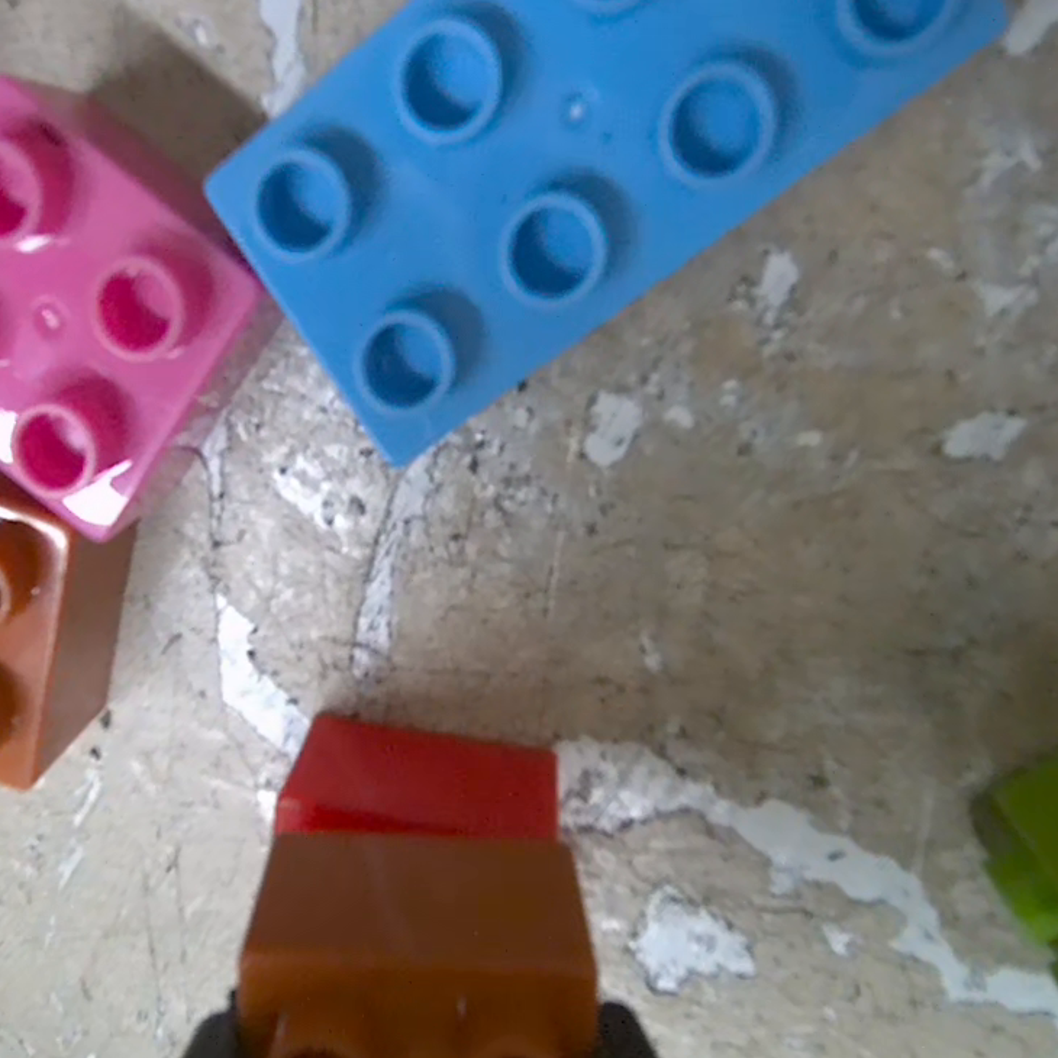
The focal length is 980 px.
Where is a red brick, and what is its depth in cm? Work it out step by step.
Location: (416, 774)
Endpoints: (289, 774), (557, 782)
Size in pixels = sqrt((557 - 289)^2 + (782 - 774)^2) = 268 px
Actual size: about 3.2 cm
Depth = focal length * actual size / size in pixels = 980 * 3.2 / 268 = 11.7 cm
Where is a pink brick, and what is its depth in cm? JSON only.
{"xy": [64, 305], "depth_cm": 9.6}
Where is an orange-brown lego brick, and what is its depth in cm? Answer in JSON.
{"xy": [416, 999], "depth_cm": 8.4}
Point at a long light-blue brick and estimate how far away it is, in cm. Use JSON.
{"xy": [599, 64], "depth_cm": 8.4}
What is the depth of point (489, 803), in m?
0.114
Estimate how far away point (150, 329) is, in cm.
9.4
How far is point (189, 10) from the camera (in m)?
0.106
